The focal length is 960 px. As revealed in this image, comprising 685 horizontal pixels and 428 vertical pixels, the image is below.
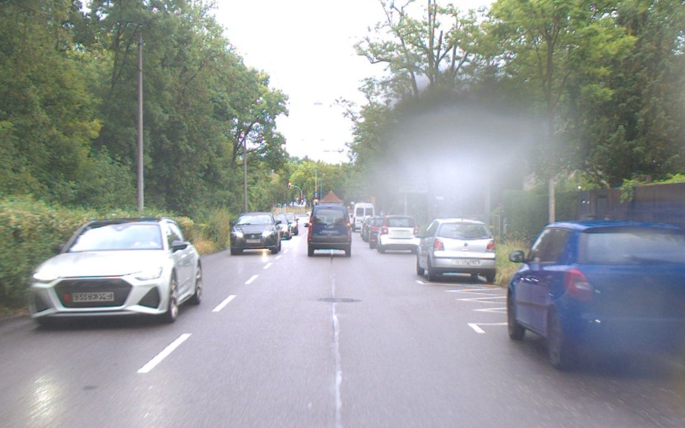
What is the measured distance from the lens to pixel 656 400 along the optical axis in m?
9.41

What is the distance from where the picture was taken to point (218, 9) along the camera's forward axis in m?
69.2

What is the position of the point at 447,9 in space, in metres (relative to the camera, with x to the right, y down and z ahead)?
(5.53, -10.25, 50.69)

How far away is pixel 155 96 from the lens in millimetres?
60169

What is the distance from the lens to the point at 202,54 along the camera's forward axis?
213 ft

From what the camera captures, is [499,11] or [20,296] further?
[499,11]

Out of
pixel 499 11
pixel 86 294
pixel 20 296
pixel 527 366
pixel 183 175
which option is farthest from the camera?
pixel 183 175

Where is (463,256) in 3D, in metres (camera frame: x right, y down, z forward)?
(2.82, 0.96, 22.50)

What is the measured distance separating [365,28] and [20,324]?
121 ft

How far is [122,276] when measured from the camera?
1374cm

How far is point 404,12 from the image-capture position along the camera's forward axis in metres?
50.9

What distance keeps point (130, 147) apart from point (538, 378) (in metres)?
51.1

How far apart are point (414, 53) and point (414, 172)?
1467 cm

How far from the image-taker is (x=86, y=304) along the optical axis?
541 inches

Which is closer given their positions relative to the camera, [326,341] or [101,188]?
[326,341]

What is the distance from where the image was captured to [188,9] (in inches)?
2213

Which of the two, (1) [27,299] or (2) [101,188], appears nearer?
(1) [27,299]

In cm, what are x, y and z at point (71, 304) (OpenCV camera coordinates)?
(-384, 123, 1376)

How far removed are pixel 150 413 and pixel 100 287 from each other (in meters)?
6.66

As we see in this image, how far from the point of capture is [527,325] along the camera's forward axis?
39.1 feet

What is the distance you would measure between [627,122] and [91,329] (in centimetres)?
2304

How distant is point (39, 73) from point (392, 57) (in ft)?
59.7

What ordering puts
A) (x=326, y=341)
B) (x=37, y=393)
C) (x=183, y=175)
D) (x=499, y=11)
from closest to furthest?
(x=37, y=393)
(x=326, y=341)
(x=499, y=11)
(x=183, y=175)
